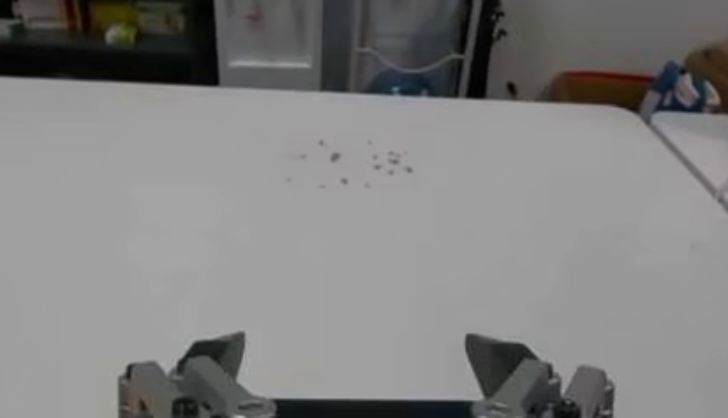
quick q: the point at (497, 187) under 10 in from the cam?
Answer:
No.
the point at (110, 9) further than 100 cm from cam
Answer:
Yes.
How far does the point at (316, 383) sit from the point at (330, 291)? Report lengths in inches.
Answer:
3.0 in or so.
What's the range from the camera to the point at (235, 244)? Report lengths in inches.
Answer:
The camera is 16.7 in from the point at (235, 244).
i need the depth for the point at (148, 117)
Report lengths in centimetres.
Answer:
58.2 cm.
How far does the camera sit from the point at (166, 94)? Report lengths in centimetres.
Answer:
Maybe 62.8 cm.
